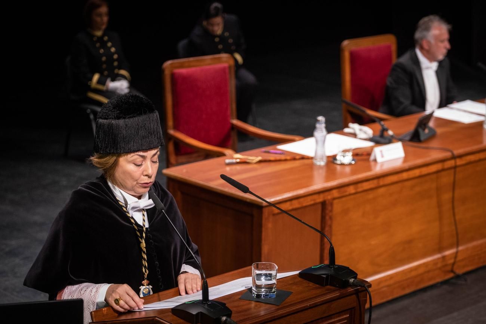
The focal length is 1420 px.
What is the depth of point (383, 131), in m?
7.840
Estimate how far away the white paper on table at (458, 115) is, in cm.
904.7
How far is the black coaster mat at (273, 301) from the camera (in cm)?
392.8
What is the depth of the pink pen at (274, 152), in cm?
741.4
